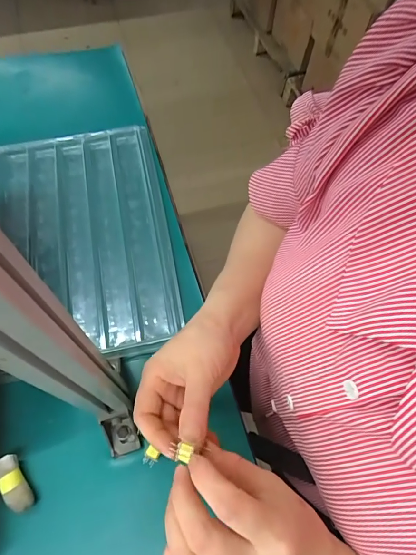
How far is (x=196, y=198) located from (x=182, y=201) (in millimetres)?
54

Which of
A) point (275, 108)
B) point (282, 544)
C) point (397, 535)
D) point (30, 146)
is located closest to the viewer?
point (282, 544)

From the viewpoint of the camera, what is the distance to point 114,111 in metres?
0.717

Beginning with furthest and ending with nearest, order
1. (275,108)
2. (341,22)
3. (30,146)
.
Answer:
1. (275,108)
2. (341,22)
3. (30,146)

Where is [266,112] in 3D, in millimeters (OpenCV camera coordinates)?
(273, -769, 1766)

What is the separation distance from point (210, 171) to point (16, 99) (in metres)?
0.937

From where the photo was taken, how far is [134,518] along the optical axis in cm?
34.0

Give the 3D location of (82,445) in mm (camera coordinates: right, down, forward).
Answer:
(-126, 169, 365)

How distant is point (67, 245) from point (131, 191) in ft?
0.362

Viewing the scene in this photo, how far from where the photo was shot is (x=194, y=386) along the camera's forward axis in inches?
10.41

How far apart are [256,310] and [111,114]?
1.863 ft

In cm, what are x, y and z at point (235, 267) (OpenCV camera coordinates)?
(2.5, -0.9, 34.3)

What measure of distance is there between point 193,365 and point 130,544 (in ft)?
0.647

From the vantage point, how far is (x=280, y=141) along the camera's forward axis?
1775mm

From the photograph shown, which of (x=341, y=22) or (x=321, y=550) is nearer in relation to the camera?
(x=321, y=550)

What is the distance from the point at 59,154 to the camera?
519mm

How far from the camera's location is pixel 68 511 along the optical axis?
13.26 inches

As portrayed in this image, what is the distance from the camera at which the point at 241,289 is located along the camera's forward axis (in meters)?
0.321

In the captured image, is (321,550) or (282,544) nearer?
(282,544)

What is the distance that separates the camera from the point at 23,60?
0.670 meters

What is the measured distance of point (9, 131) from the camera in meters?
0.705

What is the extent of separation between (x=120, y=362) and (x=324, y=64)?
137.8cm

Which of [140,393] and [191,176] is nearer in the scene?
[140,393]
